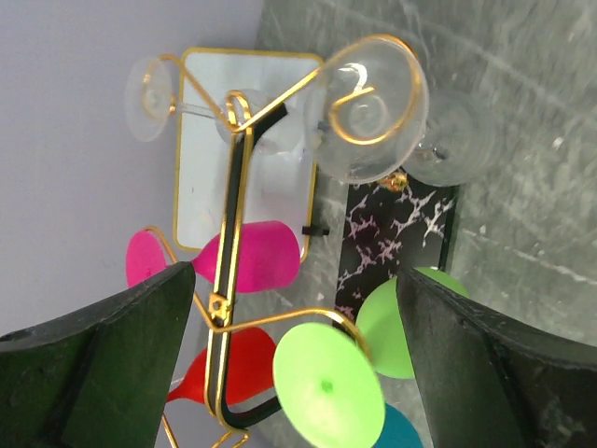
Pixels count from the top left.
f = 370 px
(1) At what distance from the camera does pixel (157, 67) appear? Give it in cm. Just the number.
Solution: 30.2
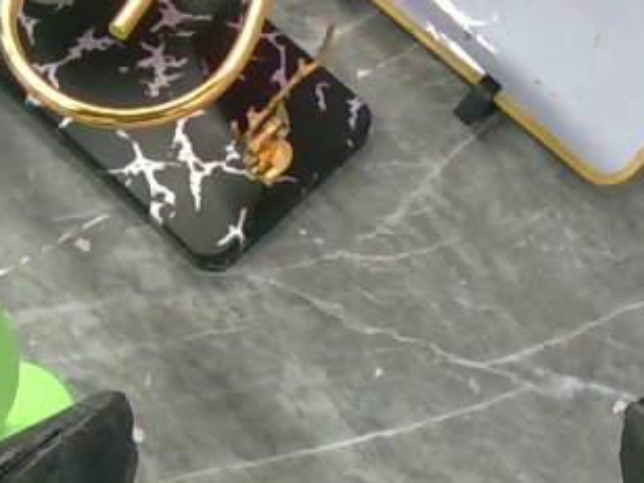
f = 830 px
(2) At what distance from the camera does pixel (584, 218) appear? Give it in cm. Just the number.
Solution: 49.8
